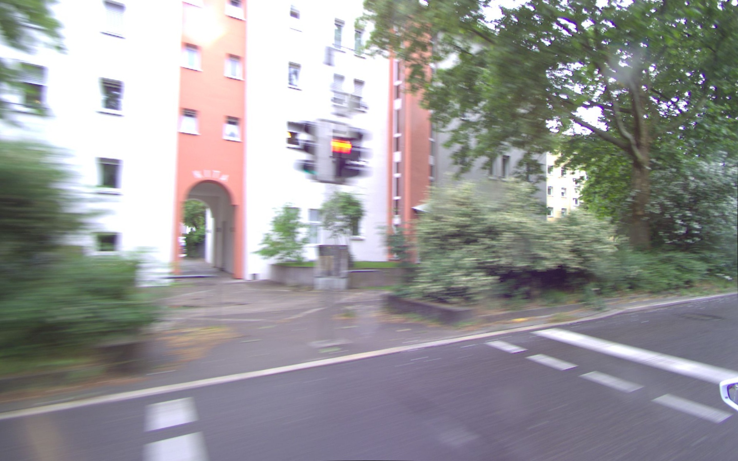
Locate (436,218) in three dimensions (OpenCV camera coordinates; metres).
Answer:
(1.36, -0.30, 7.96)

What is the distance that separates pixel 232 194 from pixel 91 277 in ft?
42.4

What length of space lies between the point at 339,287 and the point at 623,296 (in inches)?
256

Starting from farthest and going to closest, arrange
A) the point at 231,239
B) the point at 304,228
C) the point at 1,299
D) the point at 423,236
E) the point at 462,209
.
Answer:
1. the point at 231,239
2. the point at 304,228
3. the point at 423,236
4. the point at 462,209
5. the point at 1,299

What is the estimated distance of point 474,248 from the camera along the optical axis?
7.07 m

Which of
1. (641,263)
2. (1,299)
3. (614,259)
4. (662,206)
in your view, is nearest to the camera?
(1,299)

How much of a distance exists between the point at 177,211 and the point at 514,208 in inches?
537

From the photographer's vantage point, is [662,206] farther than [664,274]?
Yes

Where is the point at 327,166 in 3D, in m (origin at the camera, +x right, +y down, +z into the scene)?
(-0.59, -0.86, 5.10)

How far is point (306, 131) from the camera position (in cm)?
531

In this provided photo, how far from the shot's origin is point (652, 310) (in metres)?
7.75

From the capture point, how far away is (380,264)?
47.7 ft

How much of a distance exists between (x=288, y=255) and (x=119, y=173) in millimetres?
6427

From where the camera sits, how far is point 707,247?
11.7 metres

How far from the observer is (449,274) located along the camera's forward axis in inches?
268

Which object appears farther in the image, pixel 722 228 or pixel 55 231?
pixel 722 228

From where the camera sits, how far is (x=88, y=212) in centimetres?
500

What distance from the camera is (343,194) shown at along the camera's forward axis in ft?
44.5

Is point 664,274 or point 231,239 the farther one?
point 231,239

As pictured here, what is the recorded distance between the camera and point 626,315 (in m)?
7.29

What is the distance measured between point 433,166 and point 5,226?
728 inches

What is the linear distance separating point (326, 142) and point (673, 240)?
12.0 meters

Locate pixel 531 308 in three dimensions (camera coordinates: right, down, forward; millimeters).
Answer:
(2987, 1361, 7110)
